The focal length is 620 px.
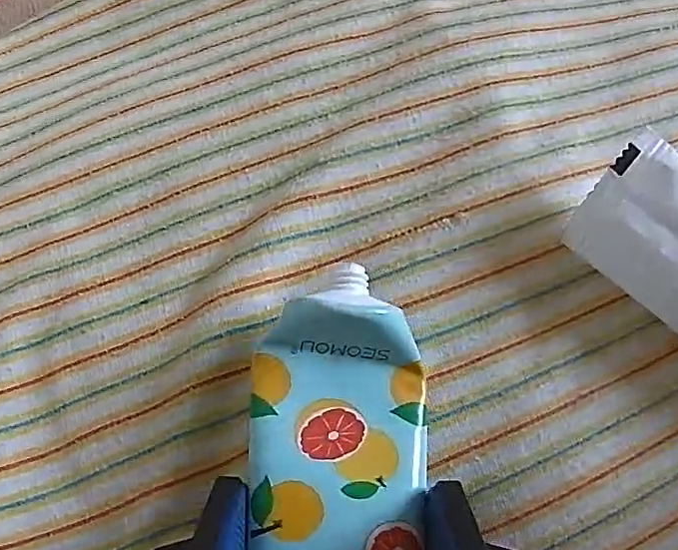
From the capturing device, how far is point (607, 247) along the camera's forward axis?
0.136 meters

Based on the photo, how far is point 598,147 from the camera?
0.159 m

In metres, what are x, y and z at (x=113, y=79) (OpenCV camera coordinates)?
(-0.068, -0.061, 0.174)

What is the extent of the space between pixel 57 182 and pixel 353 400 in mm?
103

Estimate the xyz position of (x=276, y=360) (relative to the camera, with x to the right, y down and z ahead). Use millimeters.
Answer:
(-12, 17, 120)

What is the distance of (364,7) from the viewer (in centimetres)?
18.4

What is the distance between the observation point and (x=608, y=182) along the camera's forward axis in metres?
0.135

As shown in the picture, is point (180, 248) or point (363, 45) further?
point (363, 45)

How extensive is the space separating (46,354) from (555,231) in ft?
0.417

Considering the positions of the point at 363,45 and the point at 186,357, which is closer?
the point at 186,357

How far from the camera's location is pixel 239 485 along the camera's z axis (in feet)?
0.353

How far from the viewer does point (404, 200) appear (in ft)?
0.496

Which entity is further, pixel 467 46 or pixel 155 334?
pixel 467 46

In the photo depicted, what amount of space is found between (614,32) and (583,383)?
0.126 meters

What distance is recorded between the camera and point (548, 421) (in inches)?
4.93

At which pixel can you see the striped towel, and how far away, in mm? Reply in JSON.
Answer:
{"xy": [30, 270], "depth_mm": 144}

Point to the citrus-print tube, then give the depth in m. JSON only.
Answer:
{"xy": [336, 510], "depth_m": 0.108}

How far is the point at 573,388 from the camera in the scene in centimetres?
12.9

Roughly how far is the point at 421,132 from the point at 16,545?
143mm
